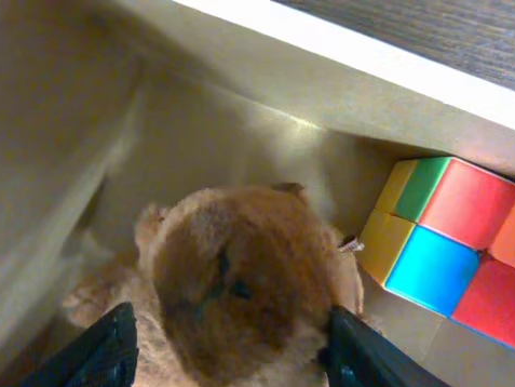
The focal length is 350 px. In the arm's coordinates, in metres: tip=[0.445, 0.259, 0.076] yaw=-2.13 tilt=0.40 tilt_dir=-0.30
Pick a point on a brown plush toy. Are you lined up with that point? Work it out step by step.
Brown plush toy: pixel (239, 280)
Going straight down, the gripper lands at: (231, 322)
Gap right in the image: about 0.002 m
Gap up in the image: about 0.012 m
Image right, in the arm's axes = (cos(yaw), sin(yaw)) = (cos(-2.13), sin(-2.13)) = (-0.531, -0.848)
Image up, in the arm's axes = (-sin(yaw), cos(yaw)) = (0.848, -0.531)
Move = gap right * image right + gap up * image up = 0.002 * (-0.531, -0.848) + 0.012 * (0.848, -0.531) = (0.009, -0.008) m
Goal = tip + move = (0.445, 0.259) + (0.009, -0.008) = (0.454, 0.251) m
Length of the move = sqrt(0.009^2 + (-0.008)^2) = 0.012 m
Lined up (within 0.02 m)? 0.012 < 0.02, so yes
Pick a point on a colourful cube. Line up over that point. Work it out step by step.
Colourful cube: pixel (435, 266)
Going straight down, the gripper lands at: (231, 322)
Gap right in the image: about 0.066 m
Gap up in the image: about 0.010 m
Image right, in the arm's axes = (cos(yaw), sin(yaw)) = (cos(-2.13), sin(-2.13)) = (-0.531, -0.848)
Image up, in the arm's axes = (-sin(yaw), cos(yaw)) = (0.848, -0.531)
Move = gap right * image right + gap up * image up = 0.066 * (-0.531, -0.848) + 0.010 * (0.848, -0.531) = (-0.027, -0.061) m
Goal = tip + move = (0.445, 0.259) + (-0.027, -0.061) = (0.418, 0.198) m
Length of the move = sqrt((-0.027)^2 + (-0.061)^2) = 0.067 m
Lined up already (within 0.02 m)? 0.067 >= 0.02, so no
